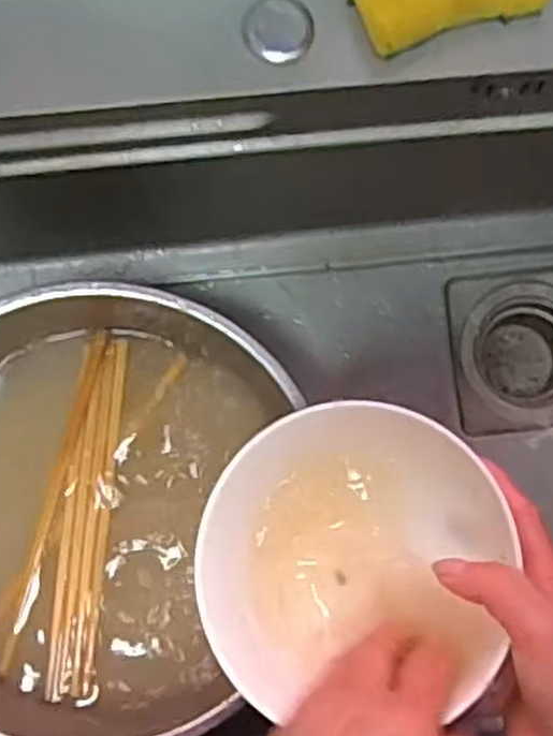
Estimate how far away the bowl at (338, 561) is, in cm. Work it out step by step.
Edges: (194, 561), (522, 561)
True span ≈ 16.1 cm
Apparent span = 522 − 194 = 328 px
Focal length ≈ 840 px
Depth = focal length × true span ÷ apparent span = 840 × 16.1 ÷ 328 = 41.2 cm
